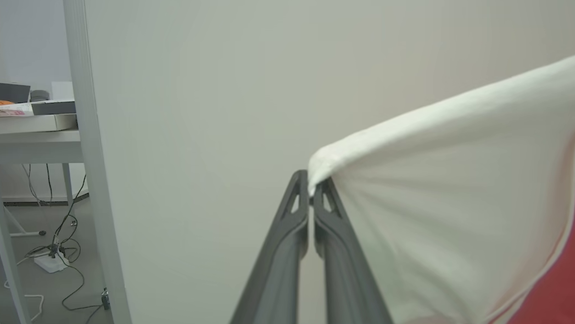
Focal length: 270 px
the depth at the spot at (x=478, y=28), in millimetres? It's about 254 mm away.
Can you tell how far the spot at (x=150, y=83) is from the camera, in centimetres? 28.2 cm, roughly.
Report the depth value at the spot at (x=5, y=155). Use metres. 0.426 m from the camera.
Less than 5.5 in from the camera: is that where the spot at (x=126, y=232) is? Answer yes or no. no
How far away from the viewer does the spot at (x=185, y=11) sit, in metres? Close to 0.264 m.
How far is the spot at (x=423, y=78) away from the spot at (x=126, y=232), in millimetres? Around 373 mm.
